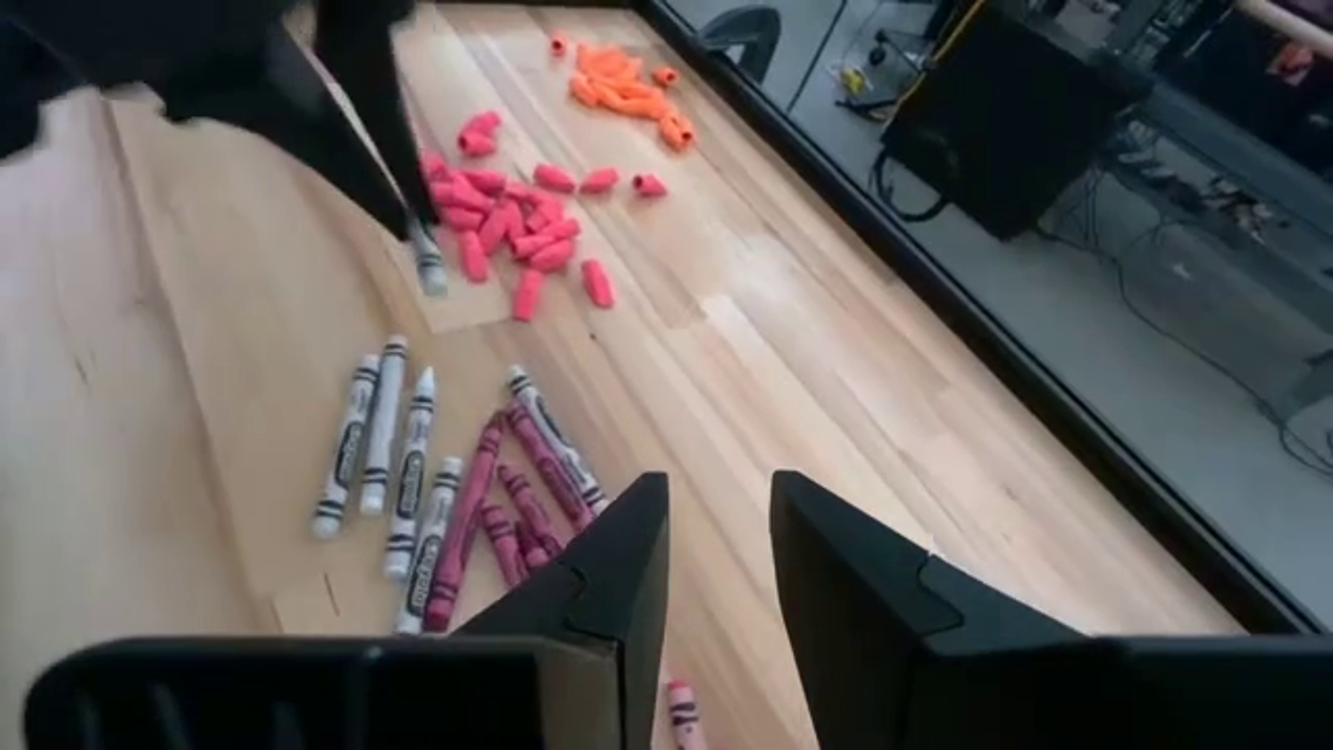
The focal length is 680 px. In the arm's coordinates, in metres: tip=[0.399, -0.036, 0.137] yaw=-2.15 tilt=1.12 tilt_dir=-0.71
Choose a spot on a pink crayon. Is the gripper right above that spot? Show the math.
Pink crayon: pixel (465, 519)
Where the gripper would land: (574, 740)
Offset right in the image ≈ -0.047 m
Offset up in the image ≈ 0.068 m
Image right, in the arm's axes = (cos(yaw), sin(yaw)) = (cos(-2.15), sin(-2.15)) = (-0.547, -0.837)
Image up, in the arm's axes = (-sin(yaw), cos(yaw)) = (0.837, -0.547)
Move = offset right · image right + offset up · image up = -0.047 · (-0.547, -0.837) + 0.068 · (0.837, -0.547) = (0.083, 0.002) m
Goal = tip + move = (0.399, -0.036) + (0.083, 0.002) = (0.482, -0.034) m
Length of the move = √(0.083² + 0.002²) = 0.083 m
Lined up (within 0.02 m)? 0.083 ≥ 0.02, so no
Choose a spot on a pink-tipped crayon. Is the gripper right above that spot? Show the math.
Pink-tipped crayon: pixel (538, 451)
Where the gripper would land: (574, 740)
Offset right in the image ≈ -0.025 m
Offset up in the image ≈ 0.102 m
Image right, in the arm's axes = (cos(yaw), sin(yaw)) = (cos(-2.15), sin(-2.15)) = (-0.547, -0.837)
Image up, in the arm's axes = (-sin(yaw), cos(yaw)) = (0.837, -0.547)
Move = offset right · image right + offset up · image up = -0.025 · (-0.547, -0.837) + 0.102 · (0.837, -0.547) = (0.099, -0.035) m
Goal = tip + move = (0.399, -0.036) + (0.099, -0.035) = (0.498, -0.071) m
Length of the move = √(0.099² + (-0.035)²) = 0.105 m
Lined up (within 0.02 m)? 0.105 ≥ 0.02, so no
